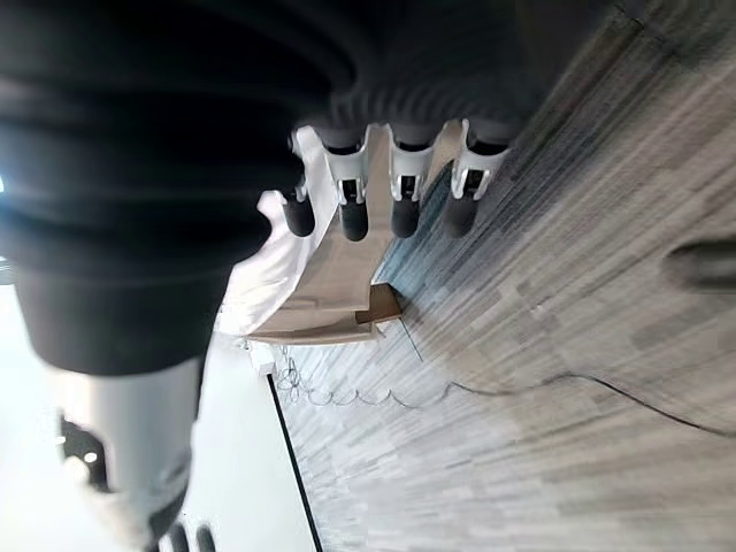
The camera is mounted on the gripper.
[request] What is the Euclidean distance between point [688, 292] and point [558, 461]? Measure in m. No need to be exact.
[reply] ~0.42 meters
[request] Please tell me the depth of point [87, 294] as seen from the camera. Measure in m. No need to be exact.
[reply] ~0.09 meters
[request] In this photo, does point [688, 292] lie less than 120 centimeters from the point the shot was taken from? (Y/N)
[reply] Y
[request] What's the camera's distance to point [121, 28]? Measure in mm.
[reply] ~49 millimeters
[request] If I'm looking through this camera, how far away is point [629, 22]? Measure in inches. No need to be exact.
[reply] ~20 inches
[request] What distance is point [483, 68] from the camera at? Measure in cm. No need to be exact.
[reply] ~9 centimeters
